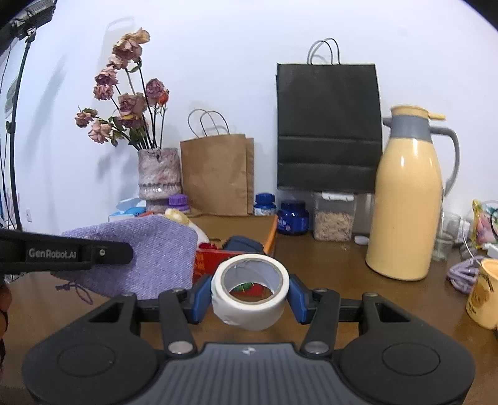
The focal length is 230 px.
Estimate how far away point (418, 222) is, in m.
0.316
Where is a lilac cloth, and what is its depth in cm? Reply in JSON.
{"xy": [165, 245], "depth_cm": 22.0}
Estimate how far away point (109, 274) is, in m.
0.167
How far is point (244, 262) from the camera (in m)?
0.149
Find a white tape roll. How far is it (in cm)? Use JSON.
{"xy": [260, 269], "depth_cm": 15.1}
